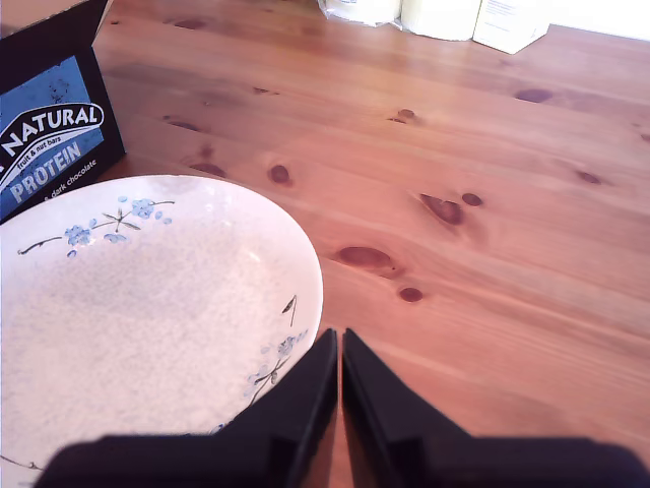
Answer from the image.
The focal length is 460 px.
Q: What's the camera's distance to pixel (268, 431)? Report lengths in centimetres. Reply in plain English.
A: Seen from the camera, pixel (268, 431) lies at a depth of 7.9cm.
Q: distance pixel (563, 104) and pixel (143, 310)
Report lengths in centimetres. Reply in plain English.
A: The distance of pixel (563, 104) from pixel (143, 310) is about 43.8cm.
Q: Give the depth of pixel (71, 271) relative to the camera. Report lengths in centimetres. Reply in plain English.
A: From the lens, pixel (71, 271) is about 27.4cm away.
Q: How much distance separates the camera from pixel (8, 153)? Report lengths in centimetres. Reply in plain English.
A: Relative to the camera, pixel (8, 153) sits at a depth of 27.2cm.
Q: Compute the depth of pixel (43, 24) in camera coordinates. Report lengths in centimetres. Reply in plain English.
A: Looking through the camera, pixel (43, 24) is about 25.4cm away.
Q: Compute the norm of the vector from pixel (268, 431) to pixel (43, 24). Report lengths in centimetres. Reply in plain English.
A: Pixel (43, 24) lies at a distance from pixel (268, 431) of about 27.6cm.
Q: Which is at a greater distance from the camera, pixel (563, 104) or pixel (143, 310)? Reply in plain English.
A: In this photo, of pixel (563, 104) and pixel (143, 310), the more distant one is pixel (563, 104).
